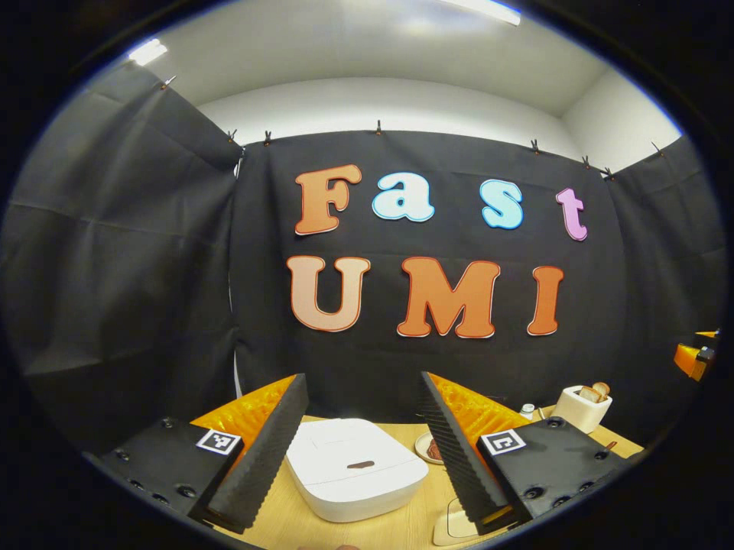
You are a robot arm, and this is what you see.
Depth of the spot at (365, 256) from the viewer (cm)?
84.2 cm
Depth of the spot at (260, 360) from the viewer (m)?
0.895 m
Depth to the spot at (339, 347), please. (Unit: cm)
81.9 cm
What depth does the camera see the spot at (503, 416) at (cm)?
7.5 cm
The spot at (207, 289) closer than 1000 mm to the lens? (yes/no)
yes
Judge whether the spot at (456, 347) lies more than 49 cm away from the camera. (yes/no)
yes
